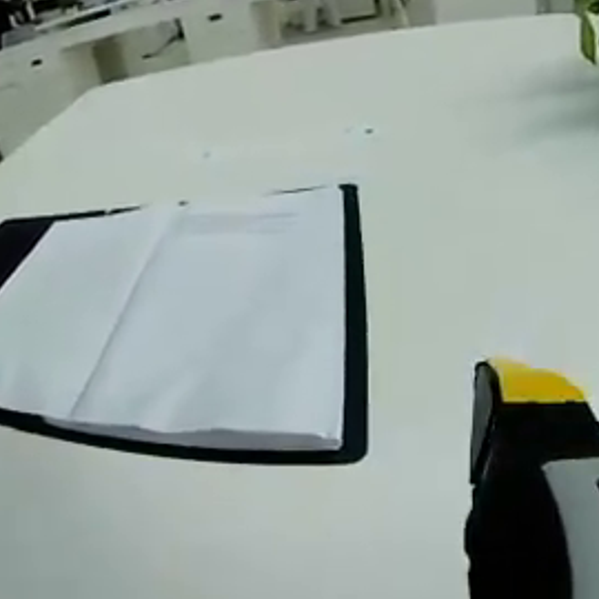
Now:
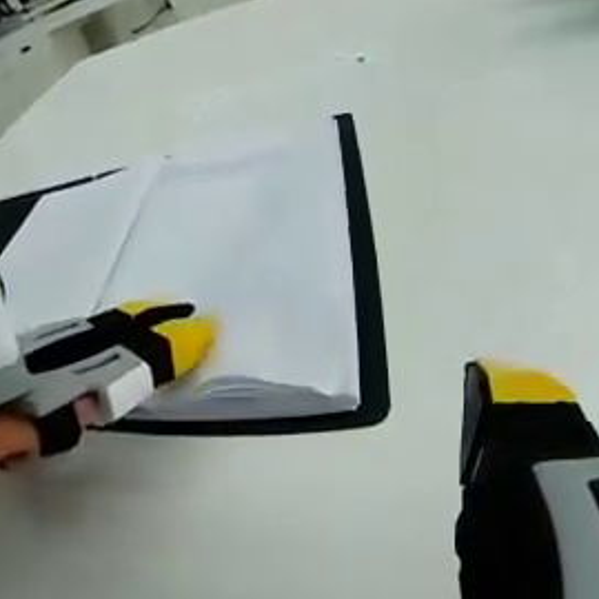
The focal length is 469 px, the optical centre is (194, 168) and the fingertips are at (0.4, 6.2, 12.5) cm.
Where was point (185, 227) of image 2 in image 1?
[194, 276]
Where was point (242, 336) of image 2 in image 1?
[239, 381]
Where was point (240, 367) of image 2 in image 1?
[234, 407]
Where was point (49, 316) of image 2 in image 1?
[56, 345]
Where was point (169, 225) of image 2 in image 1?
[179, 272]
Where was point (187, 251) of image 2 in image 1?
[195, 300]
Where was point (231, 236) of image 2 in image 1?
[237, 289]
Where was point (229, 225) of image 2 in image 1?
[235, 279]
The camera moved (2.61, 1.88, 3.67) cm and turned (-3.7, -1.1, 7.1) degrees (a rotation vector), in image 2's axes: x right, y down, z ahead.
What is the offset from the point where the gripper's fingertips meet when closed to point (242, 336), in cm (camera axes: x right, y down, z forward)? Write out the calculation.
Match in image 1: (239, 381)
Lens distortion: too large to triangulate
Depth ≈ 25.8 cm
Right of the camera ≈ 2.8 cm
Down from the camera ≈ 9.7 cm
Offset = (right, down, depth) - fingertips = (2.8, 9.7, 25.8) - (0.4, 6.2, 12.5) = (2.4, 3.5, 13.3) cm
Between the fingers? no
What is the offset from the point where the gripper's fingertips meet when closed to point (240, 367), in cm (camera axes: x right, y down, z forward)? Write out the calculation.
Match in image 1: (234, 407)
Lens distortion: too large to triangulate
Depth ≈ 23.8 cm
Right of the camera ≈ 2.5 cm
Down from the camera ≈ 10.8 cm
Offset = (right, down, depth) - fingertips = (2.5, 10.8, 23.8) - (0.4, 6.2, 12.5) = (2.1, 4.6, 11.3) cm
Between the fingers? no
